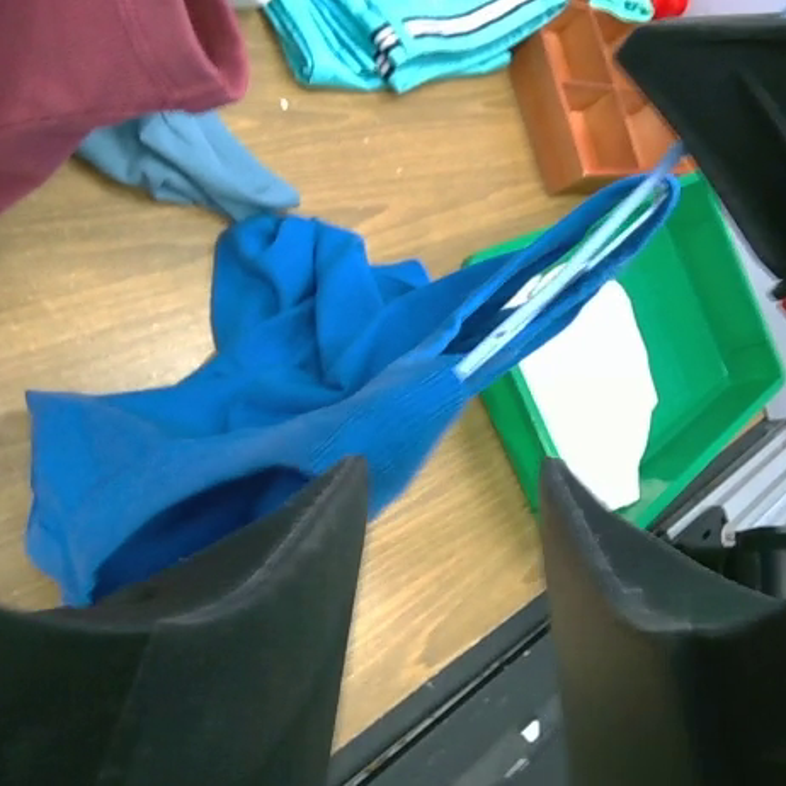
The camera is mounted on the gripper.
left/right distance from the fingertips to the blue fabric at (179, 155)
16.7 centimeters left
The blue fabric at (179, 155): how far in front of the fingers, along the direction the hand points?
26.5 centimeters
